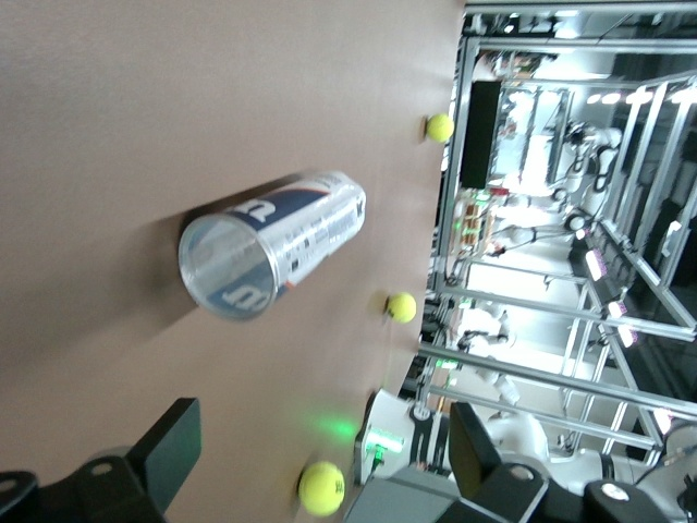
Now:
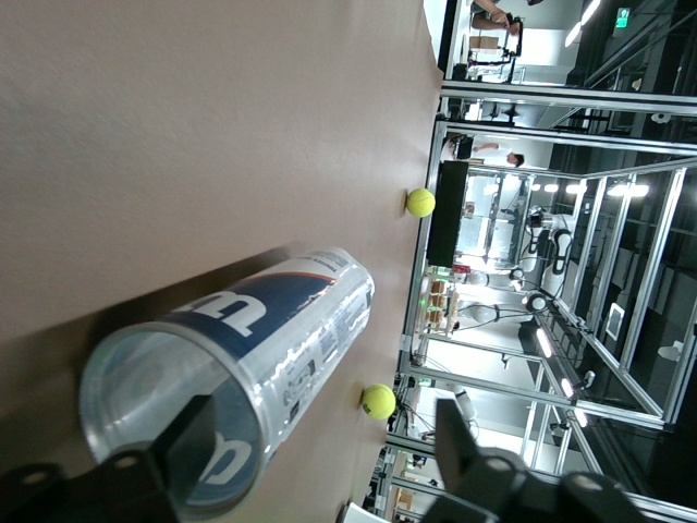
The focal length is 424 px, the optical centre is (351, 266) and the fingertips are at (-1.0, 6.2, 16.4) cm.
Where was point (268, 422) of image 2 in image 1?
[277, 267]
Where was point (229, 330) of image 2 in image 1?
[253, 218]
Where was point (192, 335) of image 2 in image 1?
[234, 220]
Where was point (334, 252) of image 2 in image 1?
[333, 174]
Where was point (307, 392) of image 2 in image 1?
[304, 257]
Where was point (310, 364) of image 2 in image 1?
[305, 241]
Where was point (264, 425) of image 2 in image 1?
[274, 269]
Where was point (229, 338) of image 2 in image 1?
[253, 222]
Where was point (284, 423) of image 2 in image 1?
[288, 269]
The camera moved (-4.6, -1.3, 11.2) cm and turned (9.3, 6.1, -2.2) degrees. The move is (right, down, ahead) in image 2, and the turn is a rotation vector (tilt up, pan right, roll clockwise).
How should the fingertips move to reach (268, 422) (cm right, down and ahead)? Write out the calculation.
Same point in image 1: (277, 267)
Lens distortion: small
Corrected for the turn = (277, 267) rotated by (-9.3, -6.1, 2.2) degrees = (227, 334)
Disparity in y = 334 − 422 = -88 px
Pixels from centre = 334 − 266 = 68 px
Depth = (focal length × move down − pixels from centre × move ahead) / disparity = (424 × (-1.3) − 68 × 11.2) / (-88) = (-551.2 − 761.6) / (-88) = -1312.8 / (-88) = 14.9 cm
Right of the camera = (x − centre x) × depth / focal length = (268 − 351) × 14.9 / 424 = -2.9 cm
Down from the camera = (y − centre y) × depth / focal length = (422 − 266) × 14.9 / 424 = 5.5 cm
From the fingertips = (right, down, depth) − fingertips = (-2.9, 5.5, 14.9) − (-1.0, 6.2, 16.4) = (-1.9, -0.7, -1.5) cm
Would closing now pinch that exact spot? yes
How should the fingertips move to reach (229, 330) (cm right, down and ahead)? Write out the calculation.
Same point in image 1: (253, 218)
Lens distortion: small
Corrected for the turn = (253, 218) rotated by (-9.3, -6.1, 2.2) degrees = (205, 282)
Disparity in y = 282 − 330 = -48 px
Pixels from centre = 282 − 266 = 16 px
Depth = (focal length × move down − pixels from centre × move ahead) / disparity = (424 × (-1.3) − 16 × 11.2) / (-48) = (-551.2 − 179.2) / (-48) = -730.4 / (-48) = 15.2 cm
Right of the camera = (x − centre x) × depth / focal length = (229 − 351) × 15.2 / 424 = -4.4 cm
Down from the camera = (y − centre y) × depth / focal length = (330 − 266) × 15.2 / 424 = 2.3 cm
From the fingertips = (right, down, depth) − fingertips = (-4.4, 2.3, 15.2) − (-1.0, 6.2, 16.4) = (-3.4, -3.9, -1.2) cm
Would closing now pinch that exact spot? no
